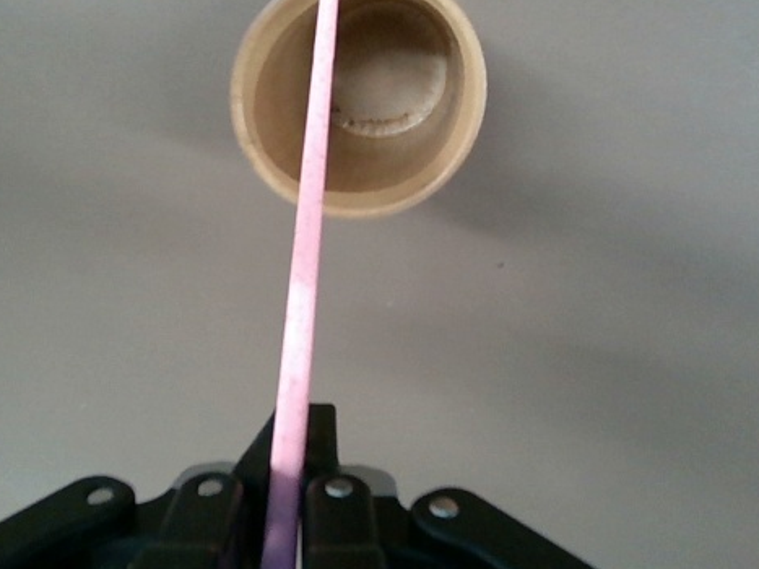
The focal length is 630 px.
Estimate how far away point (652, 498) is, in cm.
37.6
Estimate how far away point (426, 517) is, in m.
0.11
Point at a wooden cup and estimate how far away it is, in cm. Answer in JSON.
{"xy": [408, 101], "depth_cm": 31.4}
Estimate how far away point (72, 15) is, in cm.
33.0
